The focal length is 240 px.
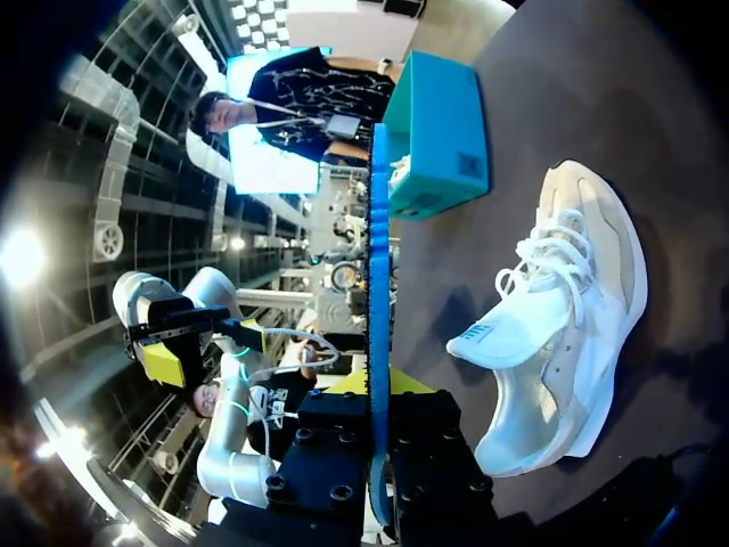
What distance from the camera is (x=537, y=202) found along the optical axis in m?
0.247

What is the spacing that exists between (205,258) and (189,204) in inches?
54.72

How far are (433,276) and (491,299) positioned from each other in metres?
0.250

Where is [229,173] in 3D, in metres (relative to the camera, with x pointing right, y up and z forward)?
(-3.766, 2.653, 4.694)

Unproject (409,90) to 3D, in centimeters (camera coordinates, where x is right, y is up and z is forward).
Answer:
(6.9, 45.3, 43.9)

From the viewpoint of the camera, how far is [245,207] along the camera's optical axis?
5.725m

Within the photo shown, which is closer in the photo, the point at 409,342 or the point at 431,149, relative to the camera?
the point at 431,149

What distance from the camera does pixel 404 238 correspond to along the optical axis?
85.9cm

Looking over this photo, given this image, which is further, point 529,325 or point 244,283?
point 244,283

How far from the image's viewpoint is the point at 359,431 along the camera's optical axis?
67 mm

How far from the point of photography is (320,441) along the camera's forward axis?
6.2 centimetres

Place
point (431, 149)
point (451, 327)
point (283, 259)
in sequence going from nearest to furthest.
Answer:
1. point (431, 149)
2. point (451, 327)
3. point (283, 259)

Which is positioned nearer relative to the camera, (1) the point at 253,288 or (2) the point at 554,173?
(2) the point at 554,173

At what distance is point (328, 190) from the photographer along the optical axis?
6.463 metres

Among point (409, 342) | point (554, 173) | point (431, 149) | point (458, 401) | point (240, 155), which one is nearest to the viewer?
point (554, 173)

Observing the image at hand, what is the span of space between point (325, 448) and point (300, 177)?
169.1 cm

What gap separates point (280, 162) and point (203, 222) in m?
4.509

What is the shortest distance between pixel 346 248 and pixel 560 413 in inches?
146.36

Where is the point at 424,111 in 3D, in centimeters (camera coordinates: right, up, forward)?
(7.1, 27.6, 31.7)

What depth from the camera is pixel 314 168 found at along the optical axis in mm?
1440

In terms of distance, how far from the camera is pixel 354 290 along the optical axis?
9.492ft

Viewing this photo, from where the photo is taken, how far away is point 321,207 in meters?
6.485

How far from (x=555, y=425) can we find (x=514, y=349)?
114mm
